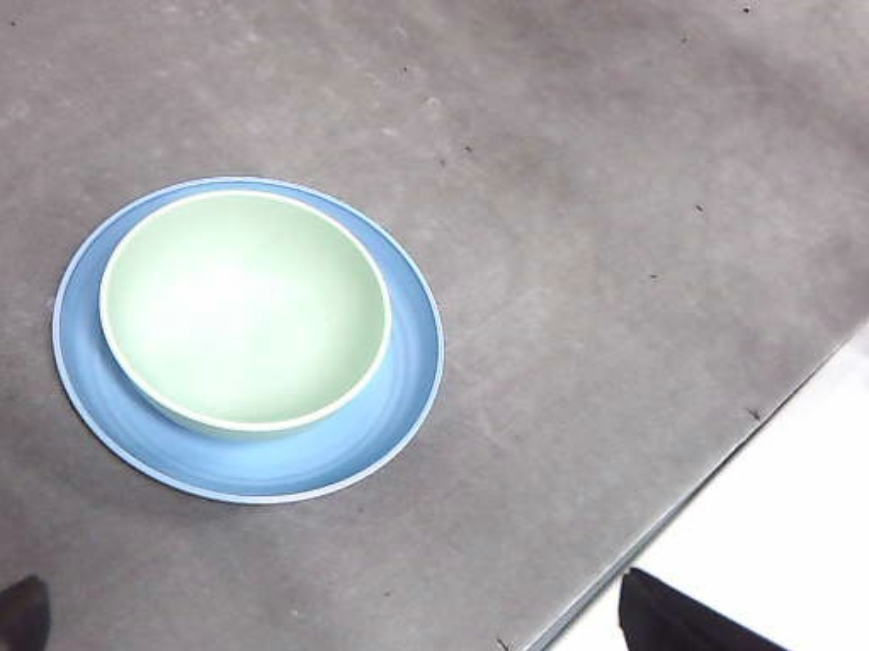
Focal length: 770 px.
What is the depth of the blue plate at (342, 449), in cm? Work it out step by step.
True span ≈ 20.3 cm
Opposite edges: (53, 340), (443, 340)
Span in the image = 443 - 53 = 390 px
Distance from the camera = focal length * true span / span in the image = 770 * 20.3 / 390 = 40.1 cm
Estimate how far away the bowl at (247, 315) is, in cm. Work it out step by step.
True span ≈ 14.4 cm
Opposite edges: (101, 312), (390, 312)
Span in the image = 390 - 101 = 289 px
Distance from the camera = focal length * true span / span in the image = 770 * 14.4 / 289 = 38.4 cm
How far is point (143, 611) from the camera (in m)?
0.347
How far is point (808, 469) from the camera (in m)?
0.445
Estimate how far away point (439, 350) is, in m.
0.421
